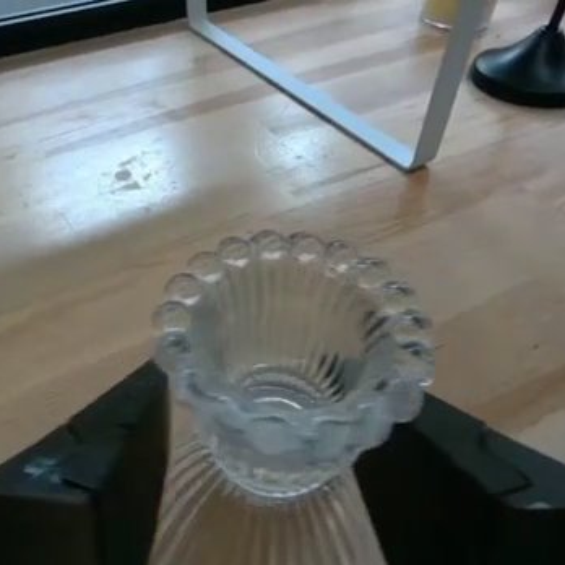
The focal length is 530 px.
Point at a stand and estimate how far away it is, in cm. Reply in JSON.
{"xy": [531, 73], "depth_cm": 31.5}
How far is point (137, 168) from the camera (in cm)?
27.4
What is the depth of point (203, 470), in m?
0.161
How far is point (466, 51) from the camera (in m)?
0.227
